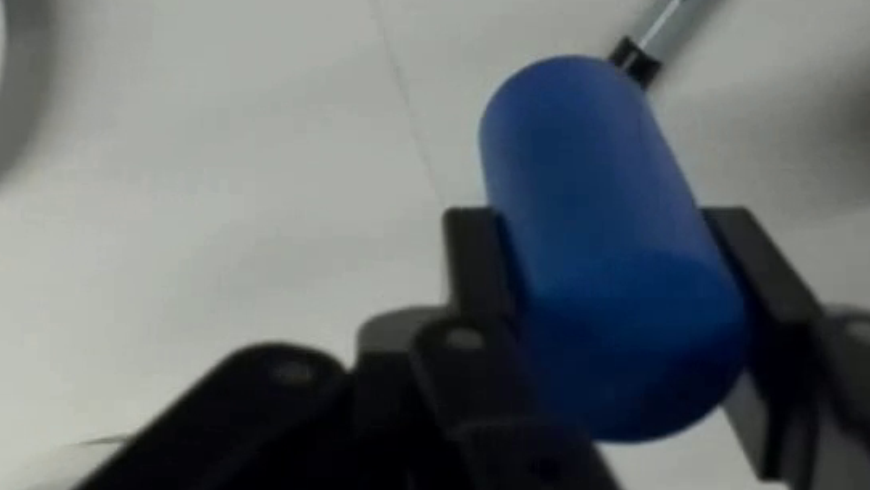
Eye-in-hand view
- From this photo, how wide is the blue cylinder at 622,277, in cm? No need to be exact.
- 3 cm
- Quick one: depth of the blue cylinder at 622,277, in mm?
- 140 mm
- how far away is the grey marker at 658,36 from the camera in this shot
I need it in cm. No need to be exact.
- 28 cm
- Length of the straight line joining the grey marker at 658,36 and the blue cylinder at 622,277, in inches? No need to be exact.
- 6 in
